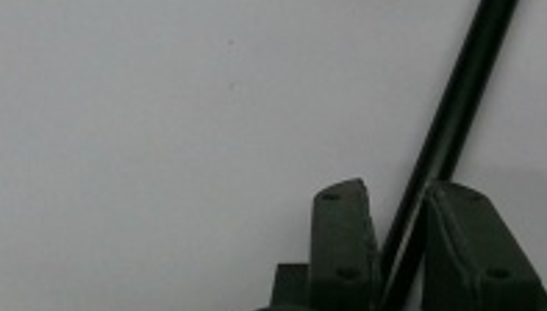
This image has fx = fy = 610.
Question: how far away is the thin black pen at <478, 40> from pixel <512, 26>
Answer in a sentence.
Answer: A straight line from pixel <512, 26> to the thin black pen at <478, 40> would be 0.8 cm long.

Question: Distance of the thin black pen at <478, 40> from the lens? Answer in a sentence.
Answer: Looking through the camera, the thin black pen at <478, 40> is about 11.6 cm away.

Question: Need to know how much deeper pixel <123, 234> is than pixel <415, 223>. Answer in a sentence.
Answer: The distance from the camera to pixel <123, 234> exceeds that to pixel <415, 223> by 2.5 cm.

Question: Estimate depth: pixel <512, 26>. Answer in a sentence.
Answer: The range from the camera to pixel <512, 26> is 11.8 cm.

